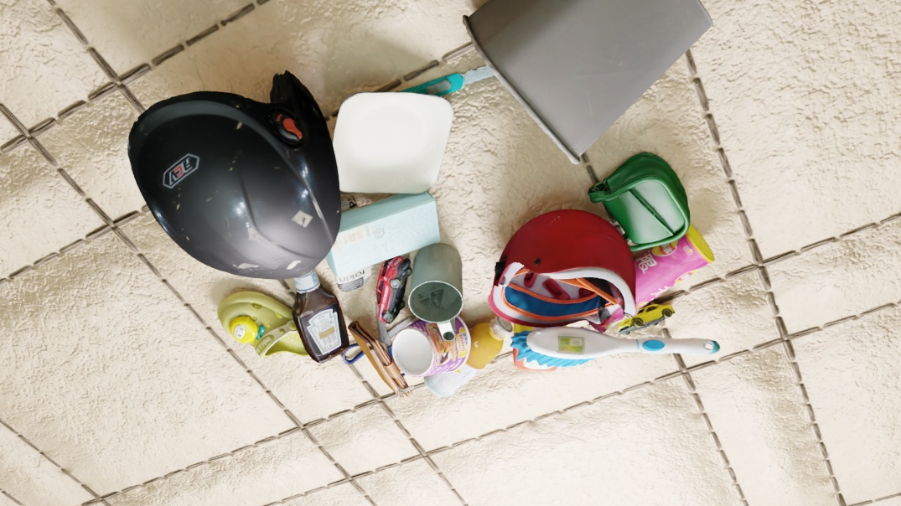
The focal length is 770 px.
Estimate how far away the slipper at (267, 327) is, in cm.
129.8
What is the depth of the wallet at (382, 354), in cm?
129.7
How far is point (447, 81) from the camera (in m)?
1.04
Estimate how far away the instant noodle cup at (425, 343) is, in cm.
126.0
